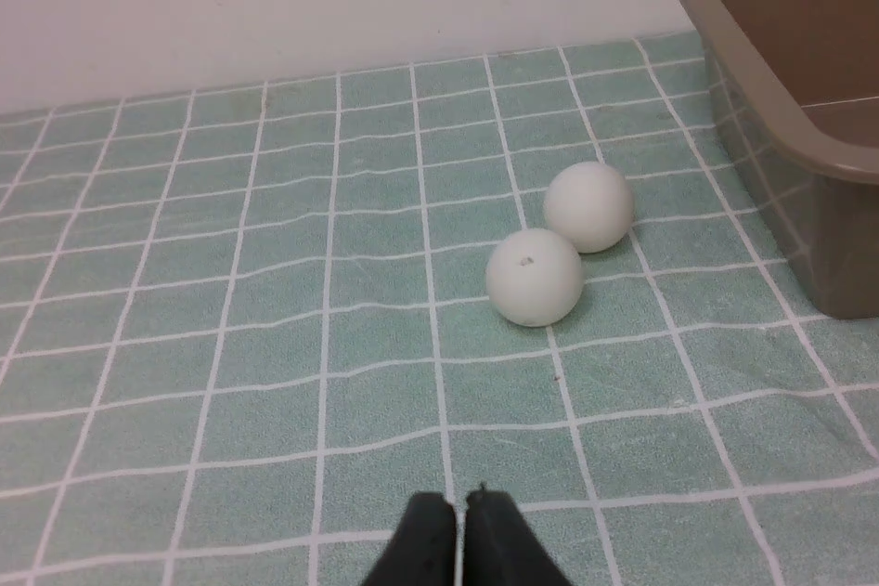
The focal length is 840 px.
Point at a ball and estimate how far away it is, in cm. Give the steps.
Pixel: (534, 266)
Opposite edges: (485, 277), (584, 277)
Size in the image = 584 - 485 = 99 px
Real size: about 3.9 cm
Depth = focal length * real size / size in the image = 840 * 3.9 / 99 = 33.1 cm
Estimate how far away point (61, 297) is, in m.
0.402
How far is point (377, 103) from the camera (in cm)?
51.5
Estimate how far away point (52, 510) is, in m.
0.302
